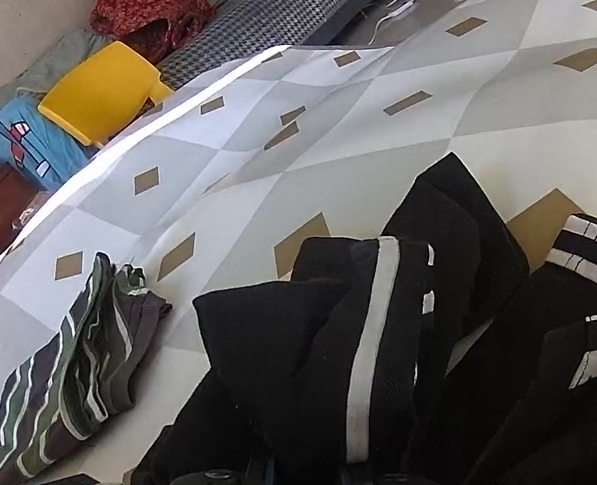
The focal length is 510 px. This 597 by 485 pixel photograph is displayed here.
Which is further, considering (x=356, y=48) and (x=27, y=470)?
(x=356, y=48)

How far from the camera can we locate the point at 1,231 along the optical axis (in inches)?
36.96

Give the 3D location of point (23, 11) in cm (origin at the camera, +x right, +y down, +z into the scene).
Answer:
(-99.8, -90.4, 159.4)

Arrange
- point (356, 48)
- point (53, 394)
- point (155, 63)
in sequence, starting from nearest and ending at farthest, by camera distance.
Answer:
point (53, 394), point (356, 48), point (155, 63)

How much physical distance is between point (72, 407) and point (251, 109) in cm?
64.5

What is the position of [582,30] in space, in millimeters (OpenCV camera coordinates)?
(262, -211, 407)

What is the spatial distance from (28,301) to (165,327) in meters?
0.40

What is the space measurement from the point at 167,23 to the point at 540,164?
1.36 m

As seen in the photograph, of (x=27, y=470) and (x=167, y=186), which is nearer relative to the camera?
(x=27, y=470)

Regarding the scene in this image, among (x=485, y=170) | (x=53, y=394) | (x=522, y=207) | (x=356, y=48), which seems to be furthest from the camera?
(x=356, y=48)

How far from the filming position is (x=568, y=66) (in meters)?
0.33

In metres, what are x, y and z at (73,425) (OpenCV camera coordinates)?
(-0.152, 0.118, 0.308)

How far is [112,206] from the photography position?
0.79m

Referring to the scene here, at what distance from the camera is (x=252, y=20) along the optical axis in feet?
4.83

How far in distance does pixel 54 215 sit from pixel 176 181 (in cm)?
22.3

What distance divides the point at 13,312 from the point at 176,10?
43.70 inches

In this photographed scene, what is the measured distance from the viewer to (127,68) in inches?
42.93

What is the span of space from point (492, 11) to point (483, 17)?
0.01 meters

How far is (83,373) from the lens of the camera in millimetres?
349

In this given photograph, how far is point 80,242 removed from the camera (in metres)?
0.74

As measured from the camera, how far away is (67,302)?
2.189 feet

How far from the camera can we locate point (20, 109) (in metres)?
0.93

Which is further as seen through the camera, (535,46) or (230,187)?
(230,187)
